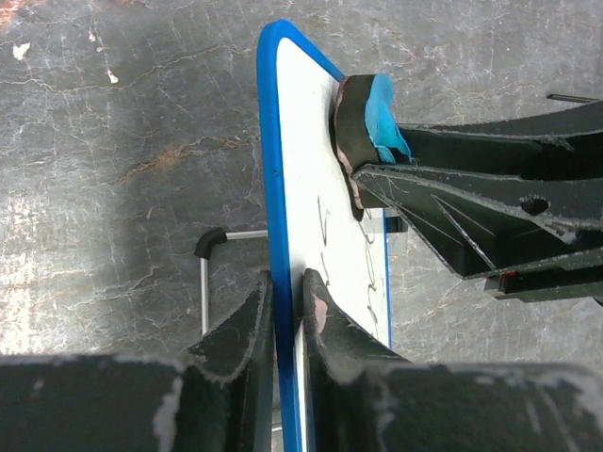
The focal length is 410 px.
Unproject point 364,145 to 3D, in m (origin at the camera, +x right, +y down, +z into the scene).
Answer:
(0.027, -0.035, 0.178)

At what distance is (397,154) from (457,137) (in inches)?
1.10

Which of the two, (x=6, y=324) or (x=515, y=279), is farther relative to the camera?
(x=6, y=324)

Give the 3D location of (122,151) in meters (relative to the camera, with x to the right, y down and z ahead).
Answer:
(-0.112, -0.047, 0.250)

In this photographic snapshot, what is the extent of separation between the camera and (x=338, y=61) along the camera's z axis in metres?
0.314

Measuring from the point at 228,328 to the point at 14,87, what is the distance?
0.717 ft

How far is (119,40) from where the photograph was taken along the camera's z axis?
9.58 inches

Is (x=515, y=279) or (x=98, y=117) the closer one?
(x=515, y=279)

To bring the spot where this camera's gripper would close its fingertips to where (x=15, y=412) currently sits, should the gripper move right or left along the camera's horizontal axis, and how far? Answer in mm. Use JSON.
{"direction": "left", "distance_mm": 18}

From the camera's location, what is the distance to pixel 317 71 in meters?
0.169

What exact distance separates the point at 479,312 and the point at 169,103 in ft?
1.161

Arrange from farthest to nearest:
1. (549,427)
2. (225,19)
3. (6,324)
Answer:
(225,19)
(6,324)
(549,427)

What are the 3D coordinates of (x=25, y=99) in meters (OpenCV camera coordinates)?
(-0.156, -0.071, 0.225)

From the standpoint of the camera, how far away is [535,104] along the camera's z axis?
1.405 ft

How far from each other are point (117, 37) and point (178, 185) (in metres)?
0.096

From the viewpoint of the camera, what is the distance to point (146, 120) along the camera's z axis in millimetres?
255

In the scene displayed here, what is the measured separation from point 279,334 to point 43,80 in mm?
224

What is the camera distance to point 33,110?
22.7cm

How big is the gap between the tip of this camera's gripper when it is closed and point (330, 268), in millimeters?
29

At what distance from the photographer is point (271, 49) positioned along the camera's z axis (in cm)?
12.9

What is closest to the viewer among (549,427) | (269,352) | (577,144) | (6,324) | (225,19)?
(549,427)

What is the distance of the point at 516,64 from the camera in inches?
16.09

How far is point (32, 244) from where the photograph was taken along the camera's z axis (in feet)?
0.764

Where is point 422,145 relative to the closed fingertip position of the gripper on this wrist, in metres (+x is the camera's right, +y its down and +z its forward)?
(0.064, -0.058, 0.051)

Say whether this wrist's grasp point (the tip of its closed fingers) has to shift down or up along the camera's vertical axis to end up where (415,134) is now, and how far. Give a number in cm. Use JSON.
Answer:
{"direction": "up", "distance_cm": 6.3}

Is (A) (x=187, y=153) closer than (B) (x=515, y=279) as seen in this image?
No

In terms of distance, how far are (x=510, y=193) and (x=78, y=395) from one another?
0.548 feet
